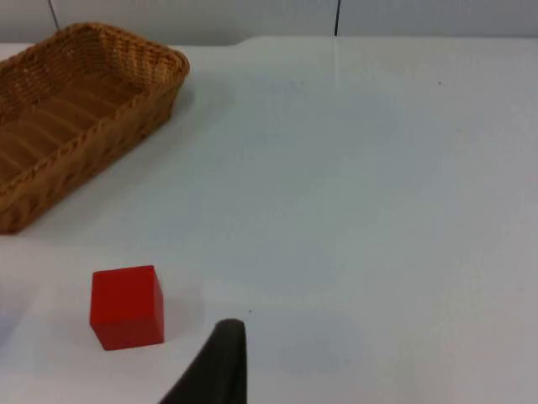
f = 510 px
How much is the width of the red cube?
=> 60 mm.
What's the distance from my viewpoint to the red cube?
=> 393 mm.
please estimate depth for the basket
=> 514 mm.
